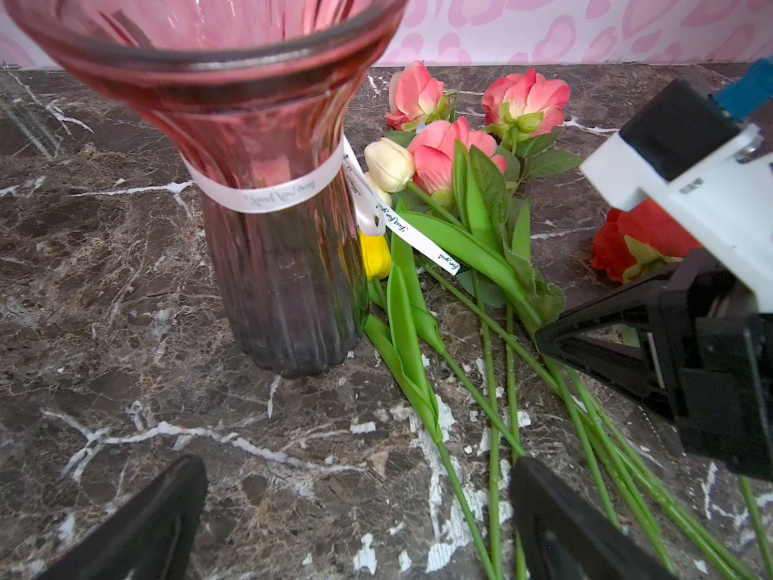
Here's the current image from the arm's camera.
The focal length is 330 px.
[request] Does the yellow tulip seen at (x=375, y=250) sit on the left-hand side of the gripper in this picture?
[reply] No
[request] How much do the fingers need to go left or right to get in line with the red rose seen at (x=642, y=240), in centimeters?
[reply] The left/right displacement of the red rose seen at (x=642, y=240) relative to the tool tip is 23.2 cm right.
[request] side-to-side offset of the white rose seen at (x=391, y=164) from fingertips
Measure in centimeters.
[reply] The arm's lateral step to align the jaws with the white rose seen at (x=391, y=164) is 2.7 cm right.
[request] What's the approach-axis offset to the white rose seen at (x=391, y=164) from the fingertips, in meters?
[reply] Along the gripper's pointing direction, the white rose seen at (x=391, y=164) lies ahead of the fingertips by 0.209 m.
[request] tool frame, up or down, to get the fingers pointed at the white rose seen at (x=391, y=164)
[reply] In the gripper frame, pointing straight at the white rose seen at (x=391, y=164) requires the gripper to move up.
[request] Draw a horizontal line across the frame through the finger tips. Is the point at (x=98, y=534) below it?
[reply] Yes.
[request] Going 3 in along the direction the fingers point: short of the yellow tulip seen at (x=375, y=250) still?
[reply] Yes
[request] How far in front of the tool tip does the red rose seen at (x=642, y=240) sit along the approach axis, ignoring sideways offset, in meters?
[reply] Depth-wise, along the approach, the red rose seen at (x=642, y=240) lies in front of the fingers by 0.189 m.
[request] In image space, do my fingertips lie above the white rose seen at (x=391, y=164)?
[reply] No.
